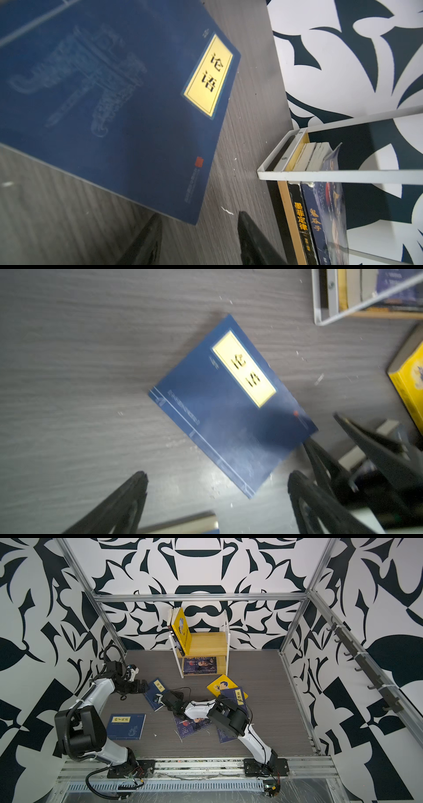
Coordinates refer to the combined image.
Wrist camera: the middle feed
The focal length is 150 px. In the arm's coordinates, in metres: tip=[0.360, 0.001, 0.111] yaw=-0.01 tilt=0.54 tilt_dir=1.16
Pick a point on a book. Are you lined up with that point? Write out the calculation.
Book: pixel (228, 406)
Going straight down, the gripper lands at: (198, 442)
Gap right in the image ≈ 0.038 m
Gap up in the image ≈ 0.040 m
Image right, in the arm's axes = (cos(yaw), sin(yaw)) = (cos(-0.01), sin(-0.01)) = (1.000, -0.010)
Image up, in the arm's axes = (-sin(yaw), cos(yaw)) = (0.010, 1.000)
Move = gap right * image right + gap up * image up = 0.038 * (1.000, -0.010) + 0.040 * (0.010, 1.000) = (0.038, 0.040) m
Target = tip + move = (0.360, 0.001) + (0.038, 0.040) = (0.398, 0.041) m
Distance to move = sqrt(0.038^2 + 0.040^2) = 0.055 m
Lined up (within 0.02 m)? 0.055 >= 0.02, so no
